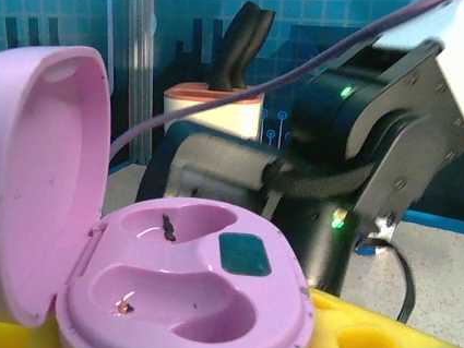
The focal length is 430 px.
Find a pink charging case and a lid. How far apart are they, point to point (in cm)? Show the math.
Pink charging case: at (178, 300), depth ~ 6.7 cm
Lid: at (23, 153), depth ~ 6.5 cm
Offset across the image ~ 3.3 cm
Depth offset = 6.7 - 6.5 = 0.2 cm
Total distance = sqrt(offset across the image**2 + depth offset**2) = sqrt(3.3**2 + 0.2**2) = 3.3 cm
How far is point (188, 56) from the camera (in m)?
0.87
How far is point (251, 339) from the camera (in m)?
0.05
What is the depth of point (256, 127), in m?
0.57
